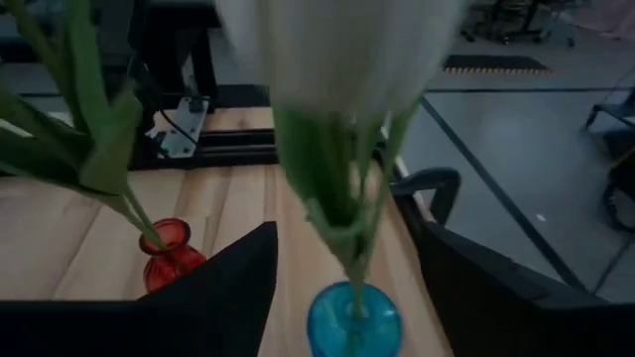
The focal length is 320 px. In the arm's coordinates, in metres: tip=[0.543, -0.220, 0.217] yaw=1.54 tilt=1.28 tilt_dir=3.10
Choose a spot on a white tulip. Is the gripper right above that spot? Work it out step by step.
White tulip: pixel (337, 59)
Going straight down, the gripper lands at: (351, 234)
Gap right in the image: about -0.009 m
Gap up in the image: about 0.004 m
Image right, in the arm's axes = (cos(yaw), sin(yaw)) = (cos(1.54), sin(1.54)) = (0.031, 1.000)
Image up, in the arm's axes = (-sin(yaw), cos(yaw)) = (-1.000, 0.031)
Move = gap right * image right + gap up * image up = -0.009 * (0.031, 1.000) + 0.004 * (-1.000, 0.031) = (-0.004, -0.009) m
New position = tip + move = (0.543, -0.220) + (-0.004, -0.009) = (0.539, -0.229) m
Length of the move = sqrt((-0.004)^2 + (-0.009)^2) = 0.010 m
Lined up (within 0.02 m)? 0.010 < 0.02, so yes
